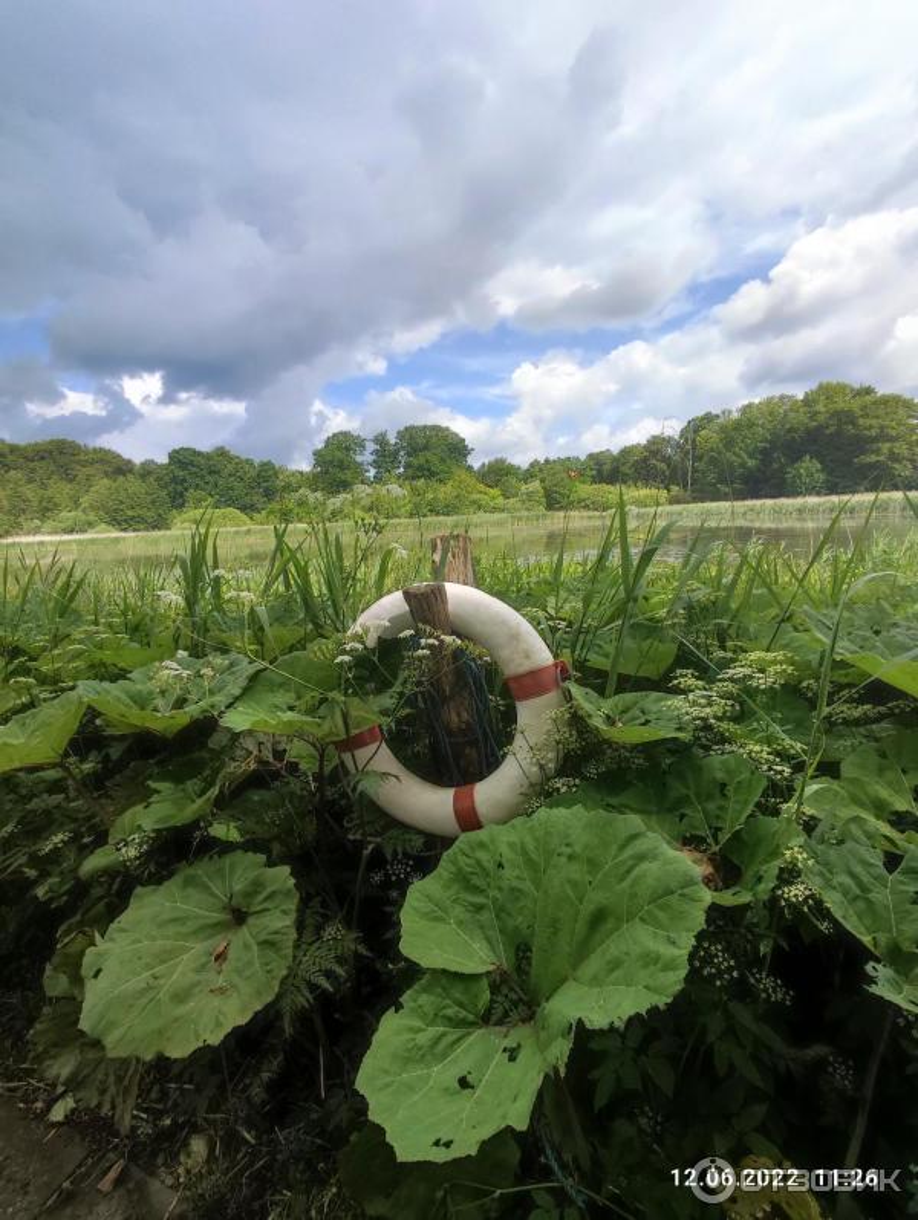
<question>In this picture, how far from the camera is the weathered wooden stake seen at (445, 662)?
A: 1.12m
B: 2.21m
C: 1.57m
D: 3.12m</question>
<answer>B</answer>
<question>how far is the white life ring seen at (527, 739) from the weathered wooden stake seen at (445, 662) in real life
A: 0.57m
B: 0.34m</question>
<answer>B</answer>
<question>What's the distance from my viewpoint to point (247, 869)?
A: 8.57m
B: 0.87m
C: 1.87m
D: 4.00m</question>
<answer>C</answer>
<question>Could you tell me how far apart point (837, 717) and the large burdock leaf seen at (524, 970) really are?
A: 1.11m
B: 0.72m
C: 0.30m
D: 0.47m</question>
<answer>A</answer>
